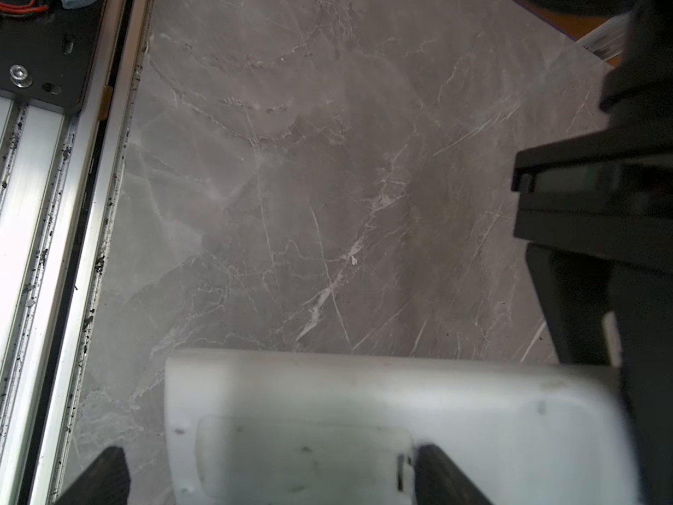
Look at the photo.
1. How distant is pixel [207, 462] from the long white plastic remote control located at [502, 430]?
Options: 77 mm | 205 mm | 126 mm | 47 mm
77 mm
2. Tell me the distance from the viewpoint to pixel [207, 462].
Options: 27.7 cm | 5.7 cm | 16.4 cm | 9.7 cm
9.7 cm
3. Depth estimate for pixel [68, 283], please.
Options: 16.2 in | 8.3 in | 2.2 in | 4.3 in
8.3 in
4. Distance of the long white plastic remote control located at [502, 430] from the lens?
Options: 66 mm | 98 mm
98 mm
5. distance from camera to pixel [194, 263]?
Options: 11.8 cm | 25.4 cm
25.4 cm
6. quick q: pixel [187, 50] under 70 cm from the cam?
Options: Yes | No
Yes
